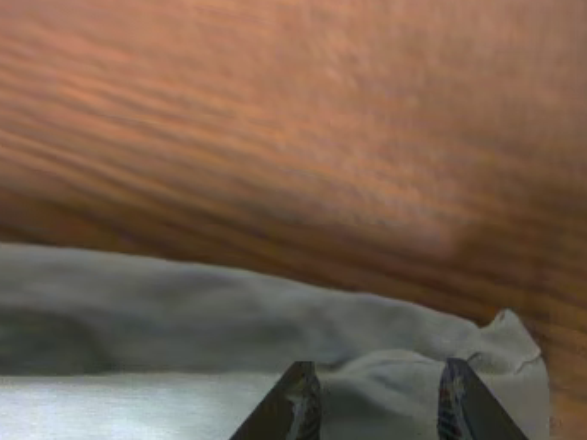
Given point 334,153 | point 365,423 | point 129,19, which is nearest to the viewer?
point 365,423

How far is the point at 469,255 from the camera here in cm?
15.6

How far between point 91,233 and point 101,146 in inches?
1.14

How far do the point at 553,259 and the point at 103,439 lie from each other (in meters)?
0.136

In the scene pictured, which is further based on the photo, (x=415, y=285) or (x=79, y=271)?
(x=79, y=271)

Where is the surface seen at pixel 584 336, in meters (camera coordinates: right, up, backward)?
(0.080, -0.032, -0.144)

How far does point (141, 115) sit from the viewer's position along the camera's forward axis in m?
0.192

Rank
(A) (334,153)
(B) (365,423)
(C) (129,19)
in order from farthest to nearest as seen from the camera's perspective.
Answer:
(C) (129,19), (A) (334,153), (B) (365,423)

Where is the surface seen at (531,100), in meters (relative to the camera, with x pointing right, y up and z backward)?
(0.072, 0.037, -0.160)

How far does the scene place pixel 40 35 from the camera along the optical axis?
0.684 ft

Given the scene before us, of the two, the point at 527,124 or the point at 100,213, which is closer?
the point at 527,124

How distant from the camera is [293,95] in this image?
18.0 cm

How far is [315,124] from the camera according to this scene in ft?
0.577

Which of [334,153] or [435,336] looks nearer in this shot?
[435,336]

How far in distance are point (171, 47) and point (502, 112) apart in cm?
11.2

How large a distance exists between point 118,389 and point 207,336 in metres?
0.028

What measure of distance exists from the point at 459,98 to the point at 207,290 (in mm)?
95

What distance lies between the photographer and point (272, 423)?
7.2 centimetres

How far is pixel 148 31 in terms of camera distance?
0.649ft

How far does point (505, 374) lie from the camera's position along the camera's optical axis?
0.144 metres

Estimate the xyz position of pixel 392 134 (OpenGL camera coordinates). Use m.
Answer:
(0.031, 0.026, -0.169)

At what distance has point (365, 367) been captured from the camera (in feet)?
0.499
